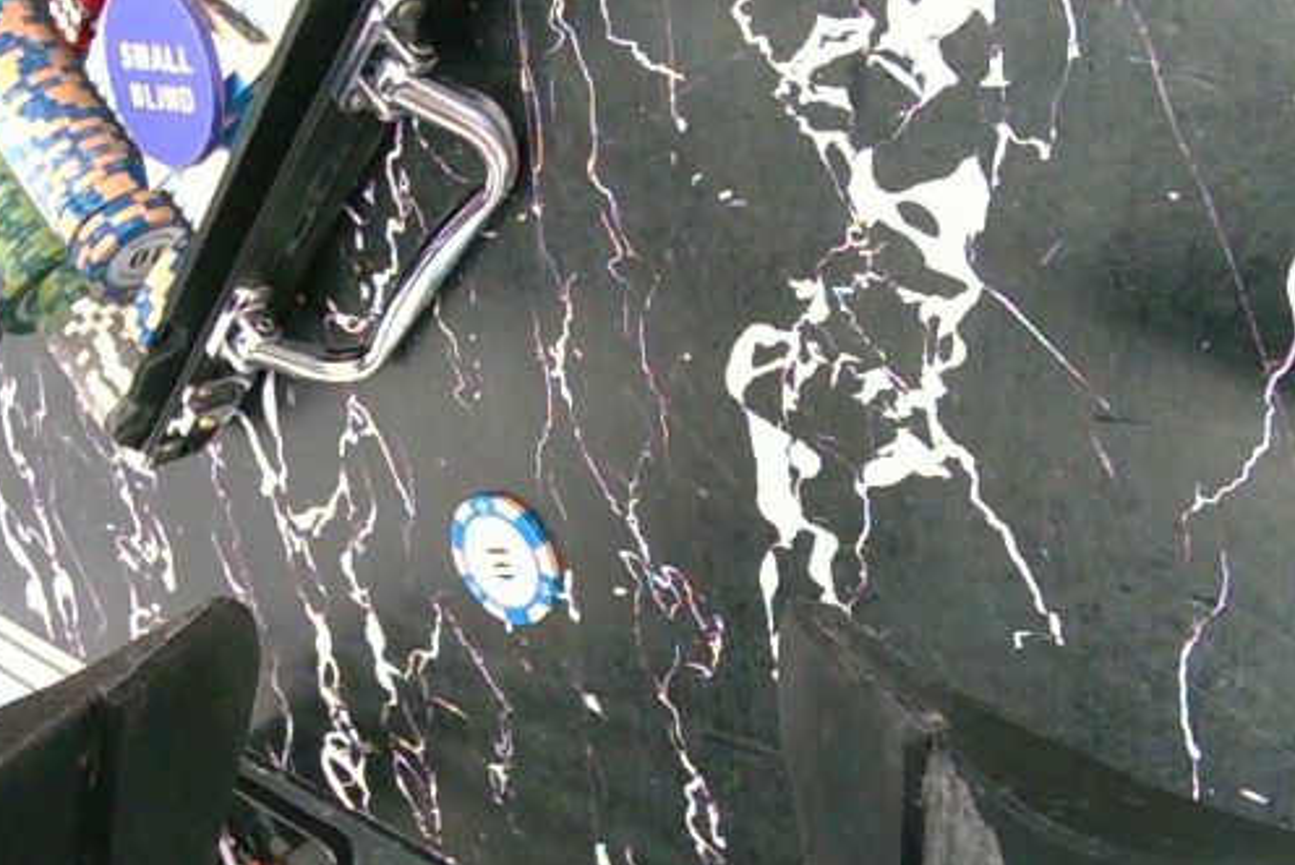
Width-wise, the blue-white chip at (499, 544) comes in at 3.9 centimeters.
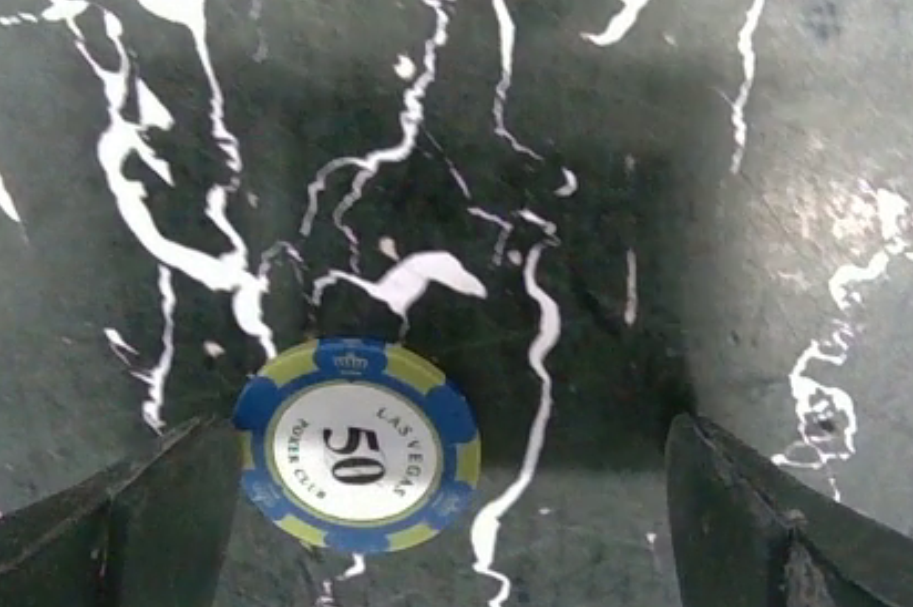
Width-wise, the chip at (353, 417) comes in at 3.7 centimeters.
